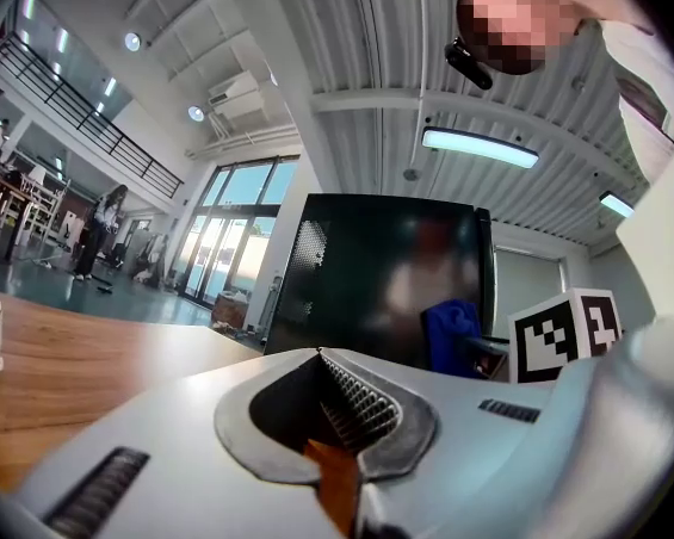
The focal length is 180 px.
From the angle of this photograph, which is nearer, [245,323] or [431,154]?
[431,154]

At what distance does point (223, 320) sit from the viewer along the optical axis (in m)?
2.930

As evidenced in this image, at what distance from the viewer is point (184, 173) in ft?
15.119

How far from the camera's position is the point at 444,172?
6.725 ft

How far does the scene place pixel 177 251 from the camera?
4305 millimetres

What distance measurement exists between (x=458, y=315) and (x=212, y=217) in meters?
5.863

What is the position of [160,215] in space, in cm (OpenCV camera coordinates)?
(-629.2, -192.3, 456.3)

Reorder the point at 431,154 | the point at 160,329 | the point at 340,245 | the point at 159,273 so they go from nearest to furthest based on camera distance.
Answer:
the point at 340,245 < the point at 160,329 < the point at 431,154 < the point at 159,273

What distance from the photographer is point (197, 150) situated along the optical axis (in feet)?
14.809

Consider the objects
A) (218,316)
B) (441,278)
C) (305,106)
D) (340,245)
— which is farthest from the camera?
(218,316)

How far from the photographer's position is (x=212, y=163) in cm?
491.1

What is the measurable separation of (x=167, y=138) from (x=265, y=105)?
3.464 meters

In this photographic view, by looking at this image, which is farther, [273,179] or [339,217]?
[273,179]

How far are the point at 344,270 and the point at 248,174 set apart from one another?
586.5 centimetres

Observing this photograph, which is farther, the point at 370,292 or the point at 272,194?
the point at 272,194

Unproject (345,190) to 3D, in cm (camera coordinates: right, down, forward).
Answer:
(15.6, -133.5, 288.6)

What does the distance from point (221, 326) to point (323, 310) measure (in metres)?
2.832

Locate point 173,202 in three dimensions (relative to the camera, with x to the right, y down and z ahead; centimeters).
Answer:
(-555.5, -230.0, 450.7)

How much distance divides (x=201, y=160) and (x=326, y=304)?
786.3cm

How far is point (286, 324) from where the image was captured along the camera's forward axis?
0.312 meters

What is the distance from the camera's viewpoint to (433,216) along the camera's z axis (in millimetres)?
314

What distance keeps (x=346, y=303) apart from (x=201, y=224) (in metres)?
5.982

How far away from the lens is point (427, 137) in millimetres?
1331
